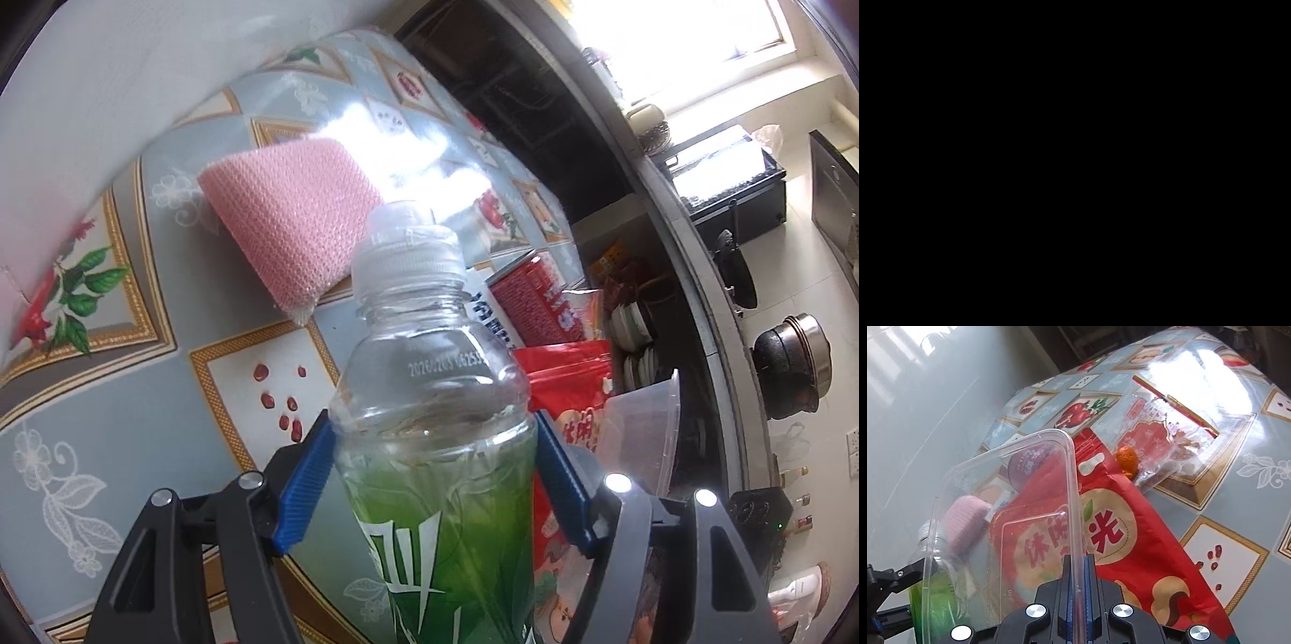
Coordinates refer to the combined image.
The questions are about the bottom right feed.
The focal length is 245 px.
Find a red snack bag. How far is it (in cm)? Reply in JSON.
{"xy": [1138, 529], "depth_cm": 14.6}
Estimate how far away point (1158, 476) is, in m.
0.228
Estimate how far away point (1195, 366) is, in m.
0.308
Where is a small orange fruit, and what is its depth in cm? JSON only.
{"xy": [1126, 459], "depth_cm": 22.4}
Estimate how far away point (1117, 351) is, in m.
0.522
